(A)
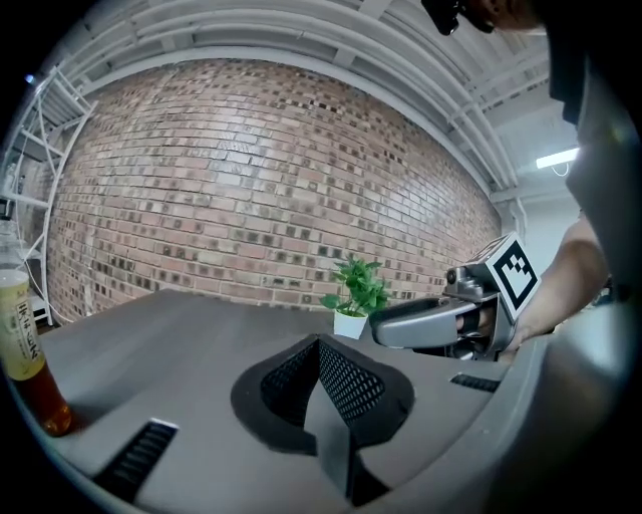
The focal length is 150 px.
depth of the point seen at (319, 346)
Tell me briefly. About 3.8 in.
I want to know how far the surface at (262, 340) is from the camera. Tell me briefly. I'd say 14.3 in.
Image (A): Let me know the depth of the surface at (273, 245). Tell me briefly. Around 25.4 in.
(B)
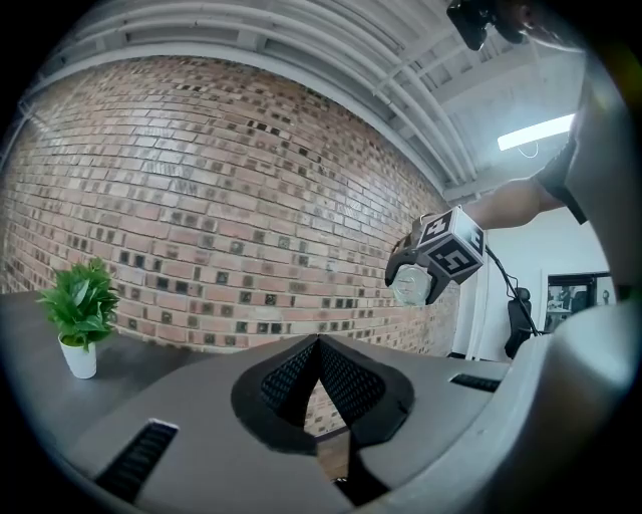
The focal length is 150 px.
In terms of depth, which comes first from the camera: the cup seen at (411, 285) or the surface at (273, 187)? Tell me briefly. Going with the cup seen at (411, 285).
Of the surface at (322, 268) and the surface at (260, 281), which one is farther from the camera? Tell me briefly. Probably the surface at (322, 268).
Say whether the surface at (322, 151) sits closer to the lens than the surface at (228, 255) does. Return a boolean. false
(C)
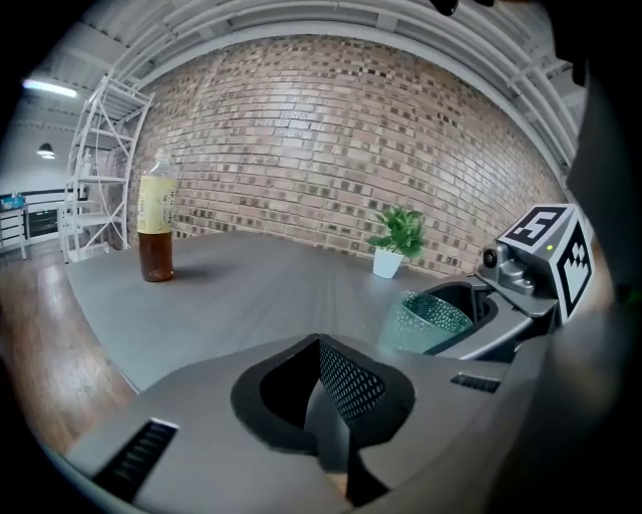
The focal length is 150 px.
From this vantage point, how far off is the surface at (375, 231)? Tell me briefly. The camera is 30.7 in from the surface at (375, 231).
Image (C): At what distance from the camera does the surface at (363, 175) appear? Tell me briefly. Estimated at 28.3 in.
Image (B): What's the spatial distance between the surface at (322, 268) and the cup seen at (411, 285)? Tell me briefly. Around 17.7 in, point to point.
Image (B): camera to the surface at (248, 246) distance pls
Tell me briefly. That's 21.4 in.
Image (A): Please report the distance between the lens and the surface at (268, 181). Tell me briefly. 24.9 in or so.
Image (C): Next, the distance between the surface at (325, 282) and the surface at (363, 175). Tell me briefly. Looks like 25.1 in.
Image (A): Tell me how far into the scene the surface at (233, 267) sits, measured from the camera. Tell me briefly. I'd estimate 23.5 in.
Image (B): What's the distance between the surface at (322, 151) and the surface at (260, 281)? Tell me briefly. I'd say 29.3 in.
